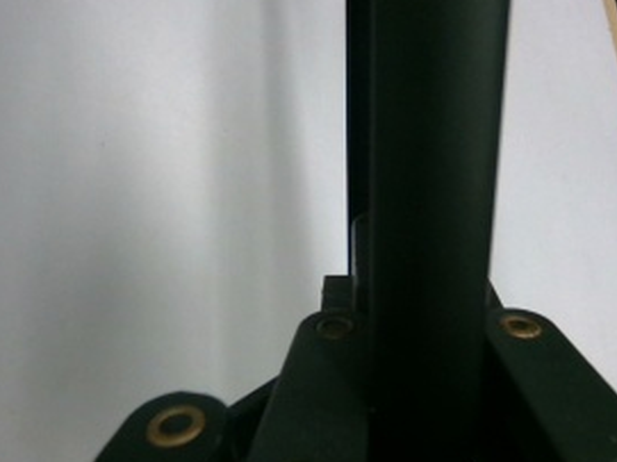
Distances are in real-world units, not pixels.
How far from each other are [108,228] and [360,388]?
0.112 m

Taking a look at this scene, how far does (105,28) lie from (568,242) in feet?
0.883

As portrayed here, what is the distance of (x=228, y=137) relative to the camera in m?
0.180

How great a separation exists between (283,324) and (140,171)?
0.069 meters

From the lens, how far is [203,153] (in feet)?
0.568

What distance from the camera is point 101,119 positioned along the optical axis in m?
0.157

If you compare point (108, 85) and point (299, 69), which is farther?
point (299, 69)

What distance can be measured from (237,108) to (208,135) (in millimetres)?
18

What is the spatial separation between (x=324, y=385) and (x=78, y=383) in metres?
0.100

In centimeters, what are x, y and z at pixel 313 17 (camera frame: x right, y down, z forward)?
(0.2, -9.5, 21.7)

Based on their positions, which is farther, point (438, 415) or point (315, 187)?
point (315, 187)

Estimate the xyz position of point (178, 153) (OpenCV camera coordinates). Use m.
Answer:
(-0.042, -0.026, 0.168)

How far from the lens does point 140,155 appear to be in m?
0.161

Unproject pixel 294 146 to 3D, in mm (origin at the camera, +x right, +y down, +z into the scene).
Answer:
(-5, -33, 194)

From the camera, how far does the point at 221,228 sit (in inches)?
6.69

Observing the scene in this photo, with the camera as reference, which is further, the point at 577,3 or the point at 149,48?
the point at 577,3

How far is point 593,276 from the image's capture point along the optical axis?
300mm

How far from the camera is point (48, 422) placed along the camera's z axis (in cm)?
13.2

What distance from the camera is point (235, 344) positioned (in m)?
0.163

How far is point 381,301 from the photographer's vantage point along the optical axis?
0.054 meters

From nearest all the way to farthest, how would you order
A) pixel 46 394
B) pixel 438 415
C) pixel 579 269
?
pixel 438 415
pixel 46 394
pixel 579 269

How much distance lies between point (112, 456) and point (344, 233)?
0.488 feet

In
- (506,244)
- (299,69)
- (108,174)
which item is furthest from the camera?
(506,244)
